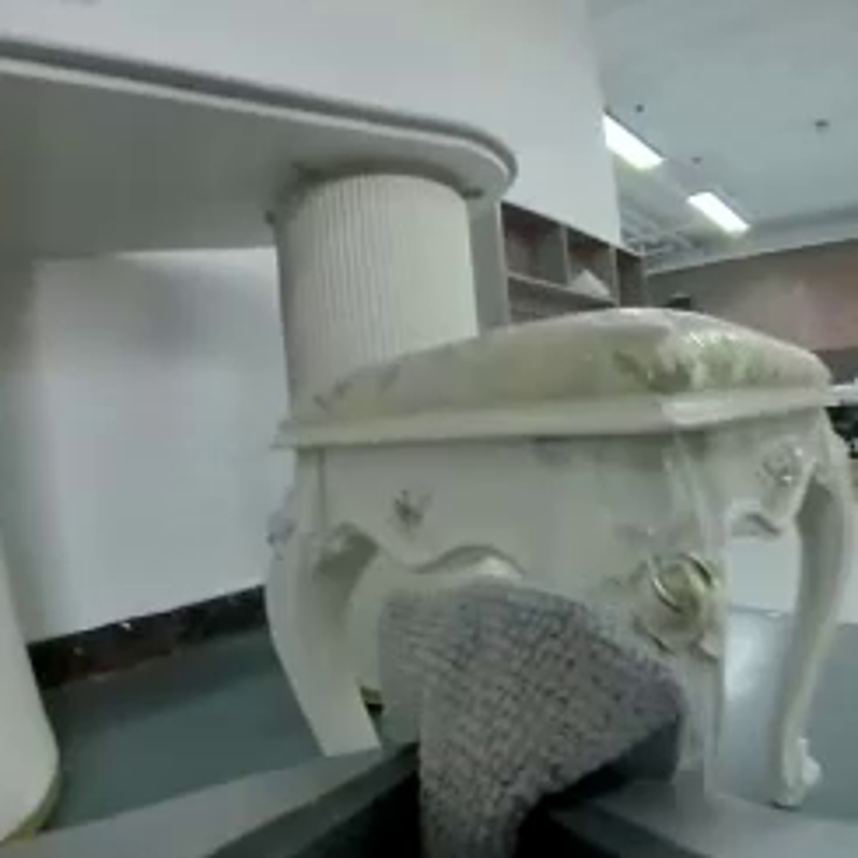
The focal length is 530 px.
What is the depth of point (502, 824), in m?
0.085
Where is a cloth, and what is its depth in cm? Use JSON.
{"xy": [523, 684], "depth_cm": 9.0}
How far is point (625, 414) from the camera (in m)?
0.152
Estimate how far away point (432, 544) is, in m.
0.232
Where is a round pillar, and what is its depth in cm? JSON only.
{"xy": [386, 278], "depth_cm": 62.5}
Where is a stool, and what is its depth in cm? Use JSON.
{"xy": [558, 474], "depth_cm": 17.6}
